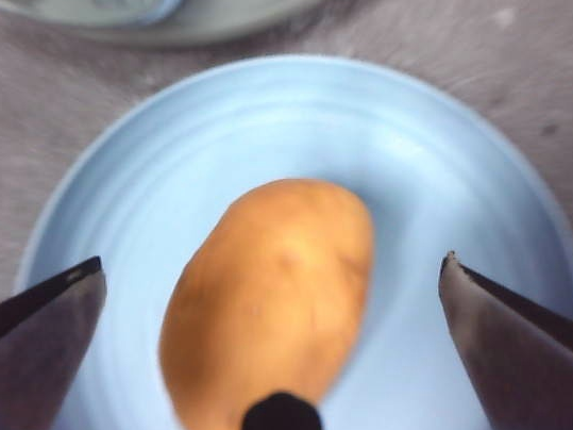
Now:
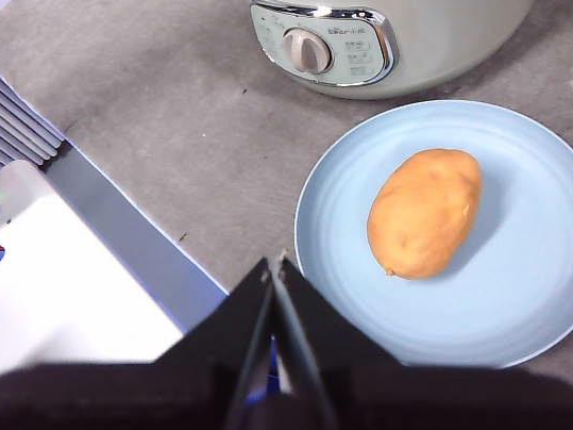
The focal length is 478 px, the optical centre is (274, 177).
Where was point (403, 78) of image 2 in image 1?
[214, 11]
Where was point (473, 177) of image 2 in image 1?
[361, 254]
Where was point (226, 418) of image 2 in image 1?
on the gripper
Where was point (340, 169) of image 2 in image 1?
[109, 199]
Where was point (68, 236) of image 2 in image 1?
out of view
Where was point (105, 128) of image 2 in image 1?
out of view
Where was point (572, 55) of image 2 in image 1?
out of view
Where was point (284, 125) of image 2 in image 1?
out of view
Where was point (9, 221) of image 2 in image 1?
out of view
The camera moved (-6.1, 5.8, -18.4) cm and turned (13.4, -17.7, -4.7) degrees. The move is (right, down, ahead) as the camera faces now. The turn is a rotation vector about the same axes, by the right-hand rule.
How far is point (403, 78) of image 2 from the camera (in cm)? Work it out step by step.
Match in image 1: (214, 11)
Lens distortion: small
With the camera's turn undone = (214, 11) rotated by (-13.4, 17.7, 4.7) degrees = (372, 130)
Disparity in y = 130 - 78 = 52 px
Pixels from centre = 130 - 177 = -47 px
Depth = (focal length * move down - pixels from centre * move ahead) / disparity = (478 * 5.8 - (-47) * (-18.4)) / 52 = (2772.4 - 864.8) / 52 = 1907.6 / 52 = 36.7 cm
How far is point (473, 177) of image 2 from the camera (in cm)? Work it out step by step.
Match in image 1: (361, 254)
Lens distortion: small
With the camera's turn undone = (361, 254) rotated by (-13.4, 17.7, 4.7) degrees = (529, 409)
Disparity in y = 409 - 177 = 232 px
Pixels from centre = 409 - 177 = 232 px
Depth = (focal length * move down - pixels from centre * move ahead) / disparity = (478 * 5.8 - 232 * (-18.4)) / 232 = (2772.4 - (-4268.8)) / 232 = 7041.2 / 232 = 30.3 cm
